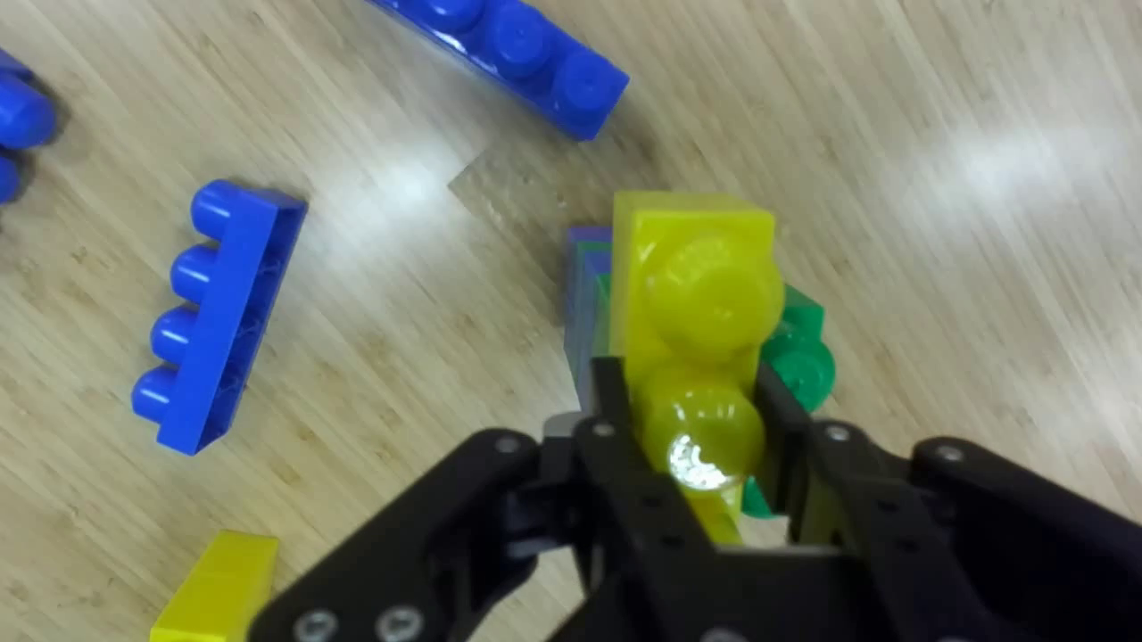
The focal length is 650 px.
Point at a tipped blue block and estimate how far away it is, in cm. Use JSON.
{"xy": [224, 313], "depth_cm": 29.1}
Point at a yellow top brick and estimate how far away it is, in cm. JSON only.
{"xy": [696, 342], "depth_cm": 14.2}
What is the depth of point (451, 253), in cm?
32.5
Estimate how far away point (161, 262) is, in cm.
31.4
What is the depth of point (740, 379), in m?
0.150
